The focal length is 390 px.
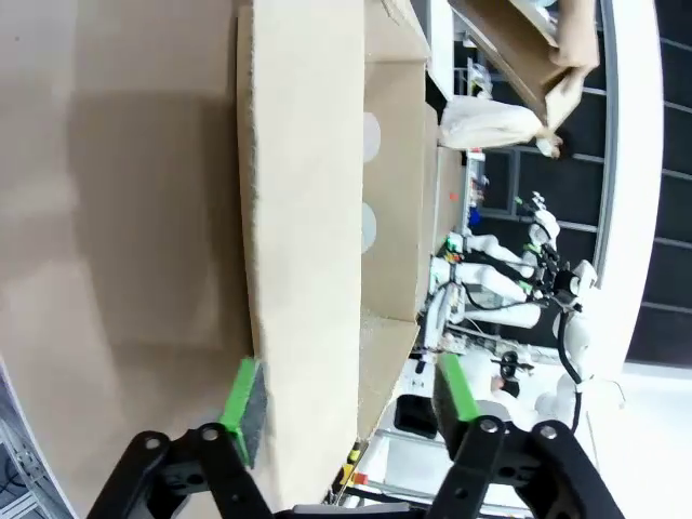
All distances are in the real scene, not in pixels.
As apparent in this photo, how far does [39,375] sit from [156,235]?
0.108 m

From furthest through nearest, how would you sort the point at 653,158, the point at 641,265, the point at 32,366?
1. the point at 641,265
2. the point at 653,158
3. the point at 32,366

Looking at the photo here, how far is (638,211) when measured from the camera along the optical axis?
3.697m

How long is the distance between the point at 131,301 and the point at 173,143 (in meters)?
0.099

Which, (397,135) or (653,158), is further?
(653,158)

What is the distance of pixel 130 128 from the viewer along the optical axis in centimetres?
18.6

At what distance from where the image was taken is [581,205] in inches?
163.05

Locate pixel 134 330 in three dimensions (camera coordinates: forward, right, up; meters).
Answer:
(0.207, -0.124, -0.038)

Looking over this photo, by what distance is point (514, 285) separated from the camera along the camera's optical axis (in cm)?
217.1

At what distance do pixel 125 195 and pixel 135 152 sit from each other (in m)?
0.024

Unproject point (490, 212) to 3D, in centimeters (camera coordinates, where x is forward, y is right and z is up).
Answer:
(472.9, 184.4, 67.4)

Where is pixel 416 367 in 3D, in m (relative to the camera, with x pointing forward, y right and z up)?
(1.217, 0.229, -0.326)

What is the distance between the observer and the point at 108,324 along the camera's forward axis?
0.617 feet

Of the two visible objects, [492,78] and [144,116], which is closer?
[144,116]

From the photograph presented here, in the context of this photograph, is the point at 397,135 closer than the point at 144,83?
No

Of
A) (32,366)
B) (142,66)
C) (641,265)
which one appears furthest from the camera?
(641,265)

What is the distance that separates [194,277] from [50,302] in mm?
109

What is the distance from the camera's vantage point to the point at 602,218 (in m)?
4.023

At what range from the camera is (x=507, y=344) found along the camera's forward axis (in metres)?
4.944

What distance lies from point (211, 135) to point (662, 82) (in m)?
5.135

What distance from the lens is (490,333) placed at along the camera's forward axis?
5.128 m

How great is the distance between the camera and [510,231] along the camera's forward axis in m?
4.684

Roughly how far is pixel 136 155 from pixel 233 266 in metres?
0.121
